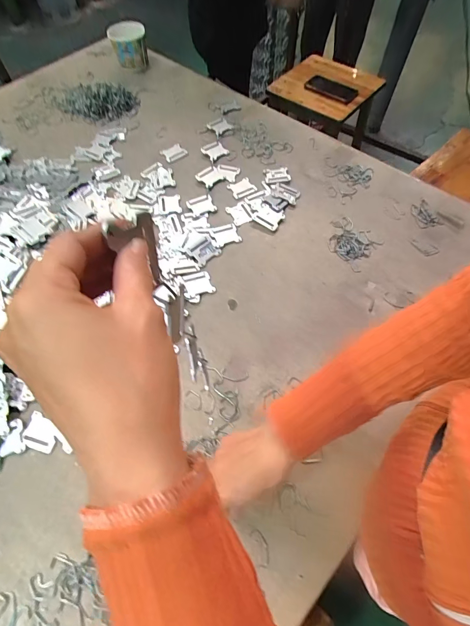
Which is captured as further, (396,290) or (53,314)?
(396,290)

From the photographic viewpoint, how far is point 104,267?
0.620 ft

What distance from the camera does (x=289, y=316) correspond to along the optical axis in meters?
0.545

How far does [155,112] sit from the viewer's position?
2.600 feet

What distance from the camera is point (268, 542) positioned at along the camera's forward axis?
0.390 meters

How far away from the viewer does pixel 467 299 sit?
26.2 centimetres

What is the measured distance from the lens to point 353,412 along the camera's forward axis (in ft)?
0.969

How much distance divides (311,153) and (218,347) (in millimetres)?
504

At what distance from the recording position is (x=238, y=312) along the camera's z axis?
1.811 feet

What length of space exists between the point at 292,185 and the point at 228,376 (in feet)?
1.373

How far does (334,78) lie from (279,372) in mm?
1152

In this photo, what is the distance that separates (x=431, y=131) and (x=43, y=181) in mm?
2495

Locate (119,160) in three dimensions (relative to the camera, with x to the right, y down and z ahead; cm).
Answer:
(-25.1, -33.1, 72.9)

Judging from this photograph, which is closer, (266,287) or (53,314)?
(53,314)

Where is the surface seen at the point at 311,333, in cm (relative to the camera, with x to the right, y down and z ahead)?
(12.0, 3.2, 52.6)

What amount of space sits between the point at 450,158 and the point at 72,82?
1079 mm

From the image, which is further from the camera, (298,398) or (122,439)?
(298,398)

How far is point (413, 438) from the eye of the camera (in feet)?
1.169

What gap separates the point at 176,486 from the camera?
122 millimetres

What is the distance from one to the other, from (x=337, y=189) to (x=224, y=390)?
1.547ft

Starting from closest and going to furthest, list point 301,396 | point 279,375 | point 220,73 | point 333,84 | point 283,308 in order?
point 301,396 → point 279,375 → point 283,308 → point 333,84 → point 220,73

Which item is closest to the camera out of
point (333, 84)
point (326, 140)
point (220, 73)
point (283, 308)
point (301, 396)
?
point (301, 396)

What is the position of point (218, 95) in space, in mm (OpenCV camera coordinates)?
(-44, -560, 862)
